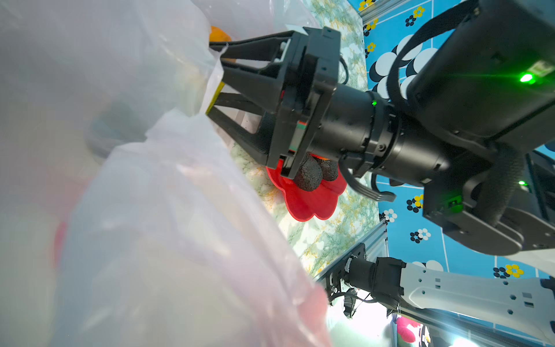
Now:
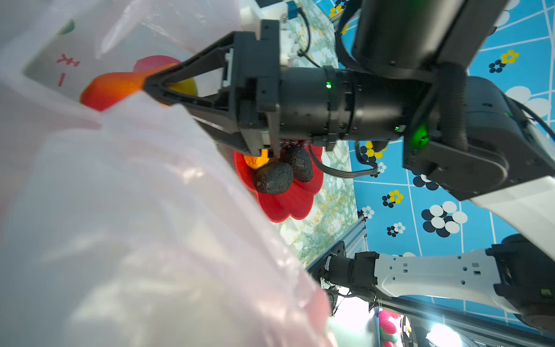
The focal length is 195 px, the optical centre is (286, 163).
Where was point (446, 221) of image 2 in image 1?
hidden
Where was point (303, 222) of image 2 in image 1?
[325, 222]
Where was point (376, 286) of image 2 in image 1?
[402, 297]
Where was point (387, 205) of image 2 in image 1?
[412, 209]
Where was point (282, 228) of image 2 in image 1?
[305, 227]
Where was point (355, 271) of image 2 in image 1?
[378, 276]
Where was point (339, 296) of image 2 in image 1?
[357, 299]
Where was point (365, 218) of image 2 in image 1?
[387, 221]
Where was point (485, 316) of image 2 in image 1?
[518, 336]
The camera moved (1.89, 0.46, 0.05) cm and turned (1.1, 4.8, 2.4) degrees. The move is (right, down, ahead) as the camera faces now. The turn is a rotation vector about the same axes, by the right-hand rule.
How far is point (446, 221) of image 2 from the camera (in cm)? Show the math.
In image 1: hidden, so can't triangulate
Depth ≈ 63.3 cm
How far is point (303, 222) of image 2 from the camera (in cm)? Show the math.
In image 1: (325, 222)
Lens distortion: small
Without the rotation = (325, 222) rotated by (-1.1, -4.8, -2.4) degrees = (311, 224)
Parallax in x = 311 − 303 = 8 px, too small to triangulate
Depth ≈ 46.9 cm
